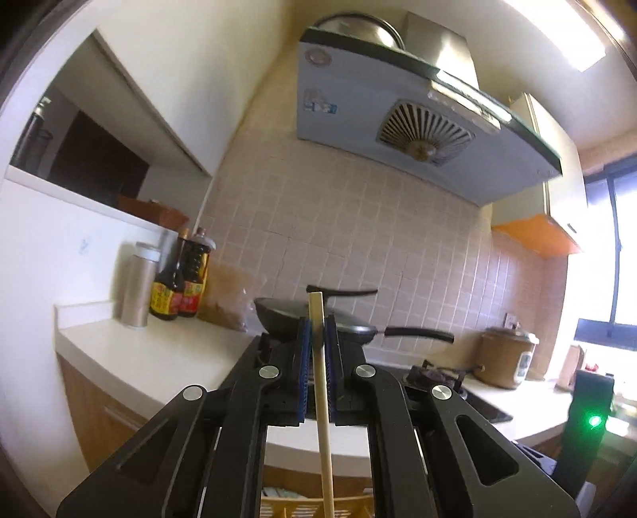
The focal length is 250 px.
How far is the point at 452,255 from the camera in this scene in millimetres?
923

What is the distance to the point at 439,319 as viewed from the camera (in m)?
0.905

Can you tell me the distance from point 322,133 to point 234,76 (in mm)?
404

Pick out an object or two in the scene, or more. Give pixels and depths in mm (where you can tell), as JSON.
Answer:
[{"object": "range hood", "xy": [418, 132], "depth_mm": 666}, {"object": "pale wooden chopstick", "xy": [323, 399]}]

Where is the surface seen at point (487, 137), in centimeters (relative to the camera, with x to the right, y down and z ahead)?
(52.3, -38.9, 54.5)

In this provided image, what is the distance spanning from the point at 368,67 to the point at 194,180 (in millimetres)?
726

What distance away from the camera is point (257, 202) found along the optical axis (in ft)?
2.856

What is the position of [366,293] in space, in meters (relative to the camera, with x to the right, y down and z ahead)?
(0.121, 0.073, 0.608)

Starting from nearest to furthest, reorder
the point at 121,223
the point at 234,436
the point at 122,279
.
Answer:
1. the point at 234,436
2. the point at 121,223
3. the point at 122,279

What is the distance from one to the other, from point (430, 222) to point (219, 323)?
2.893ft

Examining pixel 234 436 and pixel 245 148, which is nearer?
pixel 234 436

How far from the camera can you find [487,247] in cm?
94.1

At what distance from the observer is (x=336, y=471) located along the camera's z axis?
0.268m

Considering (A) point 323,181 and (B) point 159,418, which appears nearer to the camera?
(B) point 159,418

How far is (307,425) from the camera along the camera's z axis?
1.103ft

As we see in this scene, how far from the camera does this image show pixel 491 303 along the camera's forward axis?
930 millimetres

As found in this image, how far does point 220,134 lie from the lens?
75.9 cm

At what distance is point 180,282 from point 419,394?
699 millimetres
